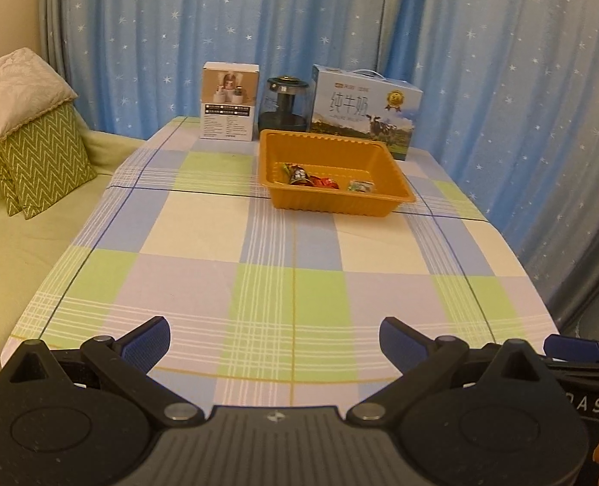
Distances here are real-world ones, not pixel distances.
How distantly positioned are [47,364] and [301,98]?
0.788 m

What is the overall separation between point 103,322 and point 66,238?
2.447 ft

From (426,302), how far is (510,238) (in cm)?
101.8

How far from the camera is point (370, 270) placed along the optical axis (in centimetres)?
46.9

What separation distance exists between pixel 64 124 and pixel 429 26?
134.7 cm

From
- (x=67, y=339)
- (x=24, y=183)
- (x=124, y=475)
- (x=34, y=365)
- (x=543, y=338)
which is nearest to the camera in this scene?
(x=124, y=475)

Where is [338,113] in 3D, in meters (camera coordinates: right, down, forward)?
(0.099, -0.320, 0.746)

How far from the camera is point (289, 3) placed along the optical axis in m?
0.802

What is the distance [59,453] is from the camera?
36mm

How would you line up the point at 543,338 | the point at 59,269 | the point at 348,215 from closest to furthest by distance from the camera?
the point at 59,269, the point at 543,338, the point at 348,215

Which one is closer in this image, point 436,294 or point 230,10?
point 436,294

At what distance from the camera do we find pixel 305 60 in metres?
0.954

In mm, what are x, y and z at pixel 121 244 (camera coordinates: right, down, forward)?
(-263, 2, 424)

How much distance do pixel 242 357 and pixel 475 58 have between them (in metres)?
1.022

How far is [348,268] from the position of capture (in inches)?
18.34

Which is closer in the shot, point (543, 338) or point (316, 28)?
point (543, 338)

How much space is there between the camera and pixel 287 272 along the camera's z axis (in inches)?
17.37

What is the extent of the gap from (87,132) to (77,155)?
17.2cm

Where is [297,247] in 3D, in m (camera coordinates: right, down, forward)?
(-0.002, 0.006, 0.486)

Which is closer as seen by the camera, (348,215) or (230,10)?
(348,215)

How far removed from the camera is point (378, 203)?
1.817 ft

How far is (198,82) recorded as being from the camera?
3.455ft

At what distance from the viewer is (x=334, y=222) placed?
55.3 centimetres
